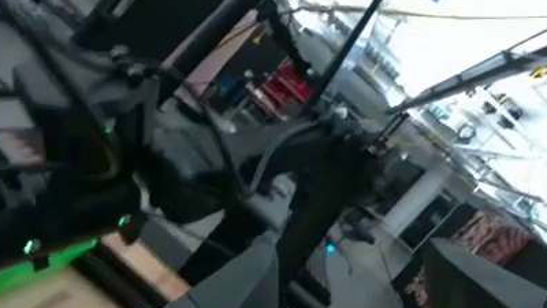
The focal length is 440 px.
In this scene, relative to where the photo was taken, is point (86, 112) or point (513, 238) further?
point (513, 238)

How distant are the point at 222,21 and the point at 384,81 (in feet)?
13.48

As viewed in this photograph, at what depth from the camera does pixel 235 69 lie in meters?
4.95

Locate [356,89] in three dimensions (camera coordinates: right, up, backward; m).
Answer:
(0.959, 0.735, -5.081)

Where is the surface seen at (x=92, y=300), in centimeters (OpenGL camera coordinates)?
(-24.5, -20.0, -61.4)

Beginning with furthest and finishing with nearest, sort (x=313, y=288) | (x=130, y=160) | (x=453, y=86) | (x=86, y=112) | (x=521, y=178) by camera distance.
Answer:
(x=521, y=178) → (x=453, y=86) → (x=313, y=288) → (x=130, y=160) → (x=86, y=112)

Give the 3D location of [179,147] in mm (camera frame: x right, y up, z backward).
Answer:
(-71, 5, -349)

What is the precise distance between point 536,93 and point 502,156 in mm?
806

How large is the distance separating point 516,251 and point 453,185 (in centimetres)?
114.1

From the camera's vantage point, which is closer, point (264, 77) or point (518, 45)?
point (518, 45)

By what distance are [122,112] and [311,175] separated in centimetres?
29.2

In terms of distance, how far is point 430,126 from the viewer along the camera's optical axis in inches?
196.38

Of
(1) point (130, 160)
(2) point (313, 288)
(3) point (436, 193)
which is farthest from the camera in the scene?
(3) point (436, 193)

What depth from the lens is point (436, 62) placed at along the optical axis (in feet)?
15.37

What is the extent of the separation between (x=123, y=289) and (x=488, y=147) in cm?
498.2

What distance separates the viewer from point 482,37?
3736mm

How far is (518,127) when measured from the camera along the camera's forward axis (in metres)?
4.62

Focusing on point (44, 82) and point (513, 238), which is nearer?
point (44, 82)

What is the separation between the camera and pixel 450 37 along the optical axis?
4207 millimetres

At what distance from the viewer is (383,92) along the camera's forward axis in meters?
4.99

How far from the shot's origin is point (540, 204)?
455.9 cm

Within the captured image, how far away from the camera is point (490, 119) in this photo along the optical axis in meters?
4.76

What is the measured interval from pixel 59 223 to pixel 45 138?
2.24 inches
